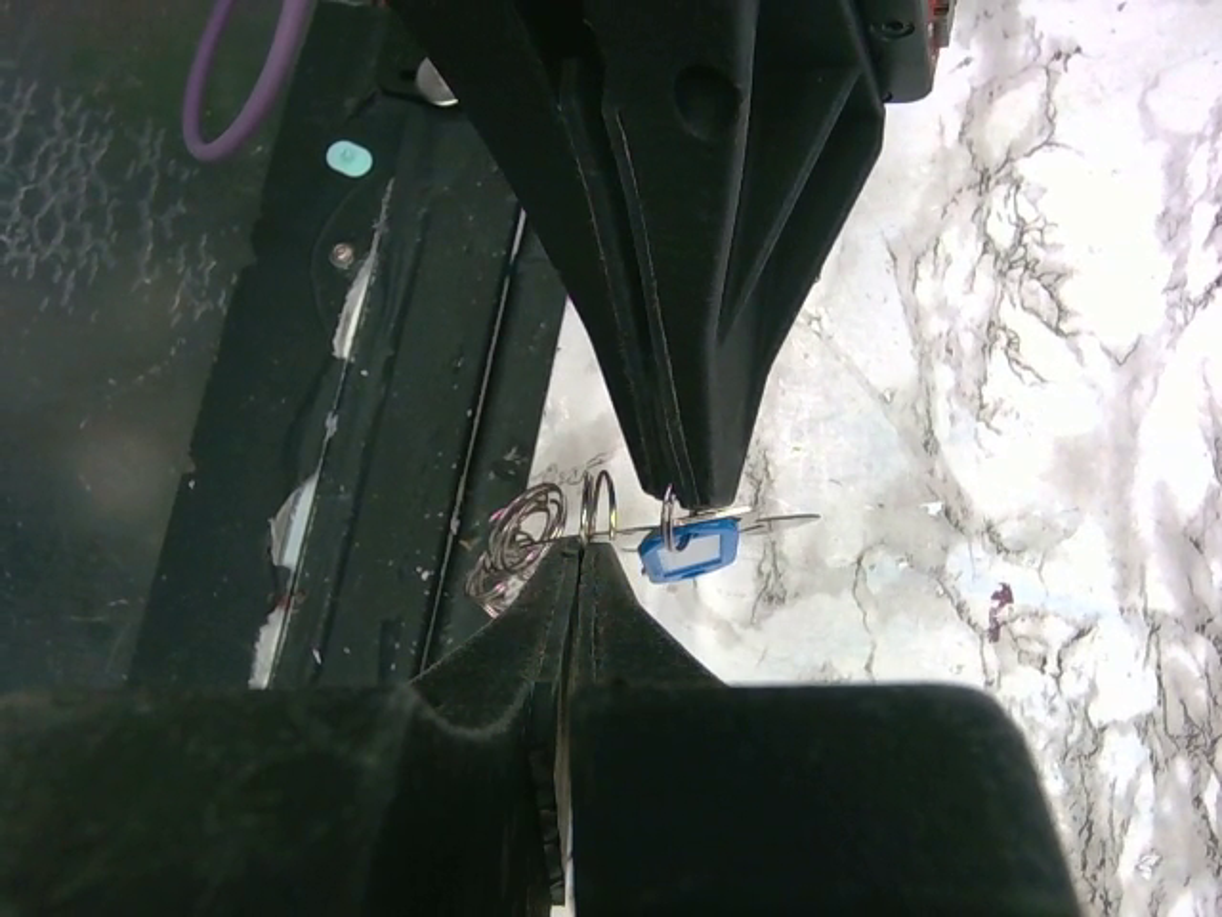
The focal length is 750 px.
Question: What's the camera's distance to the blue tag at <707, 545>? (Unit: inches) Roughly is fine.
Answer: 6 inches

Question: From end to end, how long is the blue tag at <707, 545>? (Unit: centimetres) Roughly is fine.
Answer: 2 centimetres

